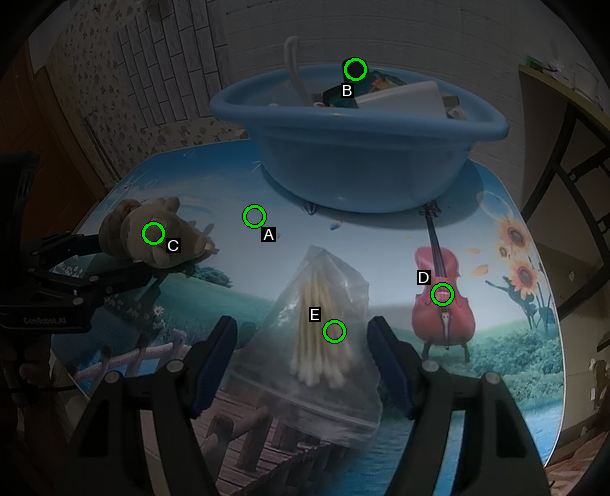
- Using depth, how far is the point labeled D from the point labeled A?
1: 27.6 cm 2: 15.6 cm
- 2
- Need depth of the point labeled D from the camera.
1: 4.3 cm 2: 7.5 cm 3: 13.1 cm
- 3
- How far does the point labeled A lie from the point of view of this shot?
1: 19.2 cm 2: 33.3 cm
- 1
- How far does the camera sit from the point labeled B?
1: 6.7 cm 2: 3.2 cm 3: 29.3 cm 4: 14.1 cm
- 4
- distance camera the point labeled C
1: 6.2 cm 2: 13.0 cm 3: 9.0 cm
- 2
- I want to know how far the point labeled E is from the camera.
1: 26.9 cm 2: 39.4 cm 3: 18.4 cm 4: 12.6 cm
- 4
